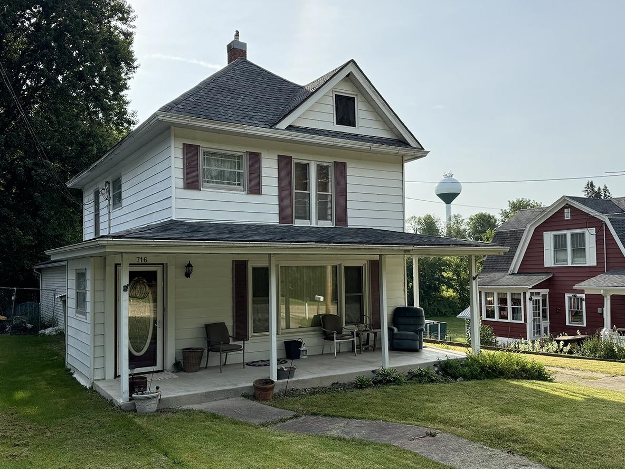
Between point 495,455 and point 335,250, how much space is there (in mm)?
4736

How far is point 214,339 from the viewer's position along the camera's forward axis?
9.97m

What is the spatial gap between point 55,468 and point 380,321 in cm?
844

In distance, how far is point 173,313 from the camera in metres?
9.77

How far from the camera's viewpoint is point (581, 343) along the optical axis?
18246mm

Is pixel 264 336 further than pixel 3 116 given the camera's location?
No

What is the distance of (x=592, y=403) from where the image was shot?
8.29 m

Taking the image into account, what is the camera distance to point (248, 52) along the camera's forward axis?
14.7 metres

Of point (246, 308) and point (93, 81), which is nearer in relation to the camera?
point (246, 308)

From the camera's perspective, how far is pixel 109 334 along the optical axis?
908 cm

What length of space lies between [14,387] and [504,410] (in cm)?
935

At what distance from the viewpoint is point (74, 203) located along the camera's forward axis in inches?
866

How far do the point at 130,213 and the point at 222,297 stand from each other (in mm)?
3717

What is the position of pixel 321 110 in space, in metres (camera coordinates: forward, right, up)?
(12.26, 0.22, 3.16)

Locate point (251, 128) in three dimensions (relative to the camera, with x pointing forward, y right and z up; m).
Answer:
(10.59, -1.38, 2.35)

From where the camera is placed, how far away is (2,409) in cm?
782

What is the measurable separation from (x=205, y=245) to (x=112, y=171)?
23.3 ft

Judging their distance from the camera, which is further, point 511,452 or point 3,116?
point 3,116

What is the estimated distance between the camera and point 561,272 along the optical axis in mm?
21911

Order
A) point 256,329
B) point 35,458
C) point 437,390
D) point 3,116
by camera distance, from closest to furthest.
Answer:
point 35,458 < point 437,390 < point 256,329 < point 3,116

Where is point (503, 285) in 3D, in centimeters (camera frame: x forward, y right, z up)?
(2232, 888, -241)

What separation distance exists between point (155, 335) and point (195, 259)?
5.94ft

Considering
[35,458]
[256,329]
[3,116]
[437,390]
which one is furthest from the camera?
[3,116]
